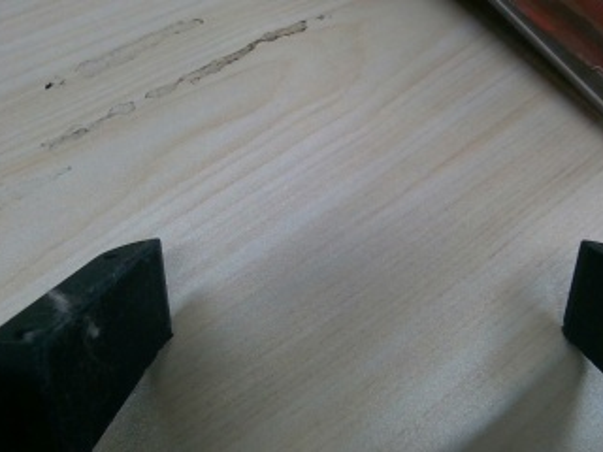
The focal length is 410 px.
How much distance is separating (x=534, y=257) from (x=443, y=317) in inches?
1.15

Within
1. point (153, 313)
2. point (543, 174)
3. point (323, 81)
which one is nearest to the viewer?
point (153, 313)

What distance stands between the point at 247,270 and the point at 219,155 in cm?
3.7

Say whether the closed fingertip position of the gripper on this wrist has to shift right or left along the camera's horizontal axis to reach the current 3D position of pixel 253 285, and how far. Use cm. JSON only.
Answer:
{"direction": "left", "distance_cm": 2.9}

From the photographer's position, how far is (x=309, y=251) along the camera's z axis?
104 mm

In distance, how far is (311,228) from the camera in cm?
10.7

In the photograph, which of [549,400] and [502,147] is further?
[502,147]

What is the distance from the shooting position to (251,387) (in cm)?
9.1

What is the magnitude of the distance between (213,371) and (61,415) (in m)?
0.04

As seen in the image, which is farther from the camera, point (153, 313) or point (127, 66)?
point (127, 66)

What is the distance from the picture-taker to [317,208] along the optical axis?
4.33 inches

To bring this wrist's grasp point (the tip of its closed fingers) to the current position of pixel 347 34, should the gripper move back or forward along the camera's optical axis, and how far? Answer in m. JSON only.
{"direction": "forward", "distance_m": 0.028}

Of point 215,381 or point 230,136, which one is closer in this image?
point 215,381

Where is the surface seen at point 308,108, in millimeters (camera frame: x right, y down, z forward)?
(2, -36, 126)

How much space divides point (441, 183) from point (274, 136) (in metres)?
0.05

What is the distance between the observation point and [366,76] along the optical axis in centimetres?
13.1

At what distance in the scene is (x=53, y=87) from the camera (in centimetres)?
13.7

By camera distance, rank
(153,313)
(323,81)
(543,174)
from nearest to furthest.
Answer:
(153,313) < (543,174) < (323,81)

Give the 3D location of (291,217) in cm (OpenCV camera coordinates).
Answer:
(-0.3, -0.2, 10.9)

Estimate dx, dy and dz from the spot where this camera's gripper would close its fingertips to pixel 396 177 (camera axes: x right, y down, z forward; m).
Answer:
(0.009, -0.021, 0.000)

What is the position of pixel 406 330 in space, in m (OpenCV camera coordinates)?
(0.024, 0.024, 0.094)

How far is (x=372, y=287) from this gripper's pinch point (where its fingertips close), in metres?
0.01

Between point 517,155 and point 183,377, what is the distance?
0.11 m

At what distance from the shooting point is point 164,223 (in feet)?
0.36

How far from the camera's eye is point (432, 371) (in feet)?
0.29

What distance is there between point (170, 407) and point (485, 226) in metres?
0.09

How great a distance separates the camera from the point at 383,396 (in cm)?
8.8
